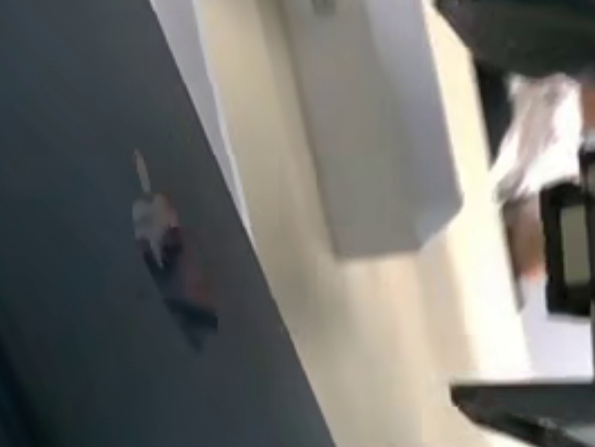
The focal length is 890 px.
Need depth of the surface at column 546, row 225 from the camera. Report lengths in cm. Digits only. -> 24
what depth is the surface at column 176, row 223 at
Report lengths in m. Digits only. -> 0.11
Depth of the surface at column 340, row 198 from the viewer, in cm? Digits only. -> 29
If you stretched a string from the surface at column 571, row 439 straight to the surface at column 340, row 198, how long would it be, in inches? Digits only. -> 5
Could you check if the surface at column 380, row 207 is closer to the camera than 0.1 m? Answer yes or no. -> No
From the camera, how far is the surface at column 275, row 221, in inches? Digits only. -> 10
